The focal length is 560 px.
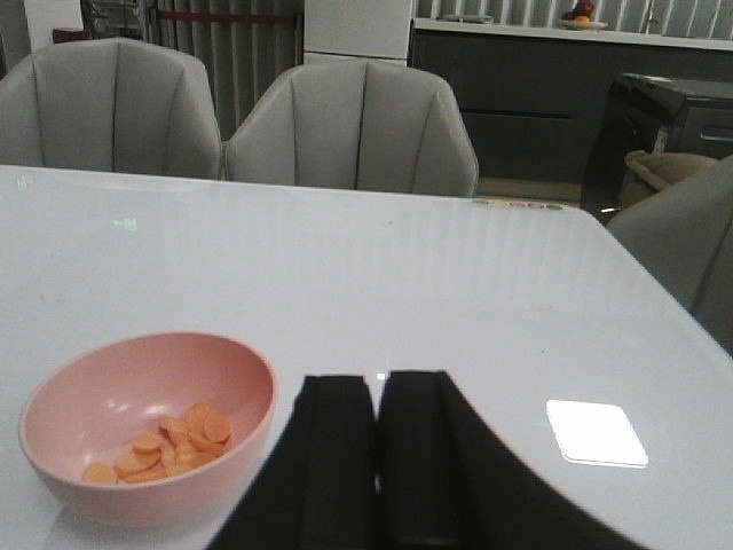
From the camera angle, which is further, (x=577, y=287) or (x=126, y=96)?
(x=126, y=96)

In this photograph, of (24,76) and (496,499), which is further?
(24,76)

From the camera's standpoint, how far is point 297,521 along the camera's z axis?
73 millimetres

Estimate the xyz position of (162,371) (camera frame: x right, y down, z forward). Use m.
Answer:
(-0.133, 0.072, 0.374)

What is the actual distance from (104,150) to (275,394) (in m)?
1.01

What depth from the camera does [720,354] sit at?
1.678 ft

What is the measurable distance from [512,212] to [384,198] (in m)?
0.19

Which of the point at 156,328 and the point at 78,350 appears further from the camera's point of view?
the point at 156,328

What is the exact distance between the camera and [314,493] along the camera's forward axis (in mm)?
80

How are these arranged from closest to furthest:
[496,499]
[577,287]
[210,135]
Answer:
[496,499] < [577,287] < [210,135]

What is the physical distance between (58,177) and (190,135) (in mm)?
275

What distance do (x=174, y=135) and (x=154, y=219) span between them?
0.43 meters

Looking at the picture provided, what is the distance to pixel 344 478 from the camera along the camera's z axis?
3.28 inches

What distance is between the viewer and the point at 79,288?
0.55m

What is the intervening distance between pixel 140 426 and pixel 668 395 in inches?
15.45

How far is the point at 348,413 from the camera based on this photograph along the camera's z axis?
100 mm

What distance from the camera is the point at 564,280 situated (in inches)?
24.95

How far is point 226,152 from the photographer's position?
1048 millimetres

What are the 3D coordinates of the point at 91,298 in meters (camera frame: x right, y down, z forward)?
(-0.254, 0.034, 0.530)

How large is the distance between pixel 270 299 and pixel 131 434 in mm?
212

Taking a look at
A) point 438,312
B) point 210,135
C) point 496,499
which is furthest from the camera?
point 210,135

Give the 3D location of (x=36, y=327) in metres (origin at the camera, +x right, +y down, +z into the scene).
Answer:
(-0.276, 0.055, 0.479)

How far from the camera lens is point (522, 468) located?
0.269ft
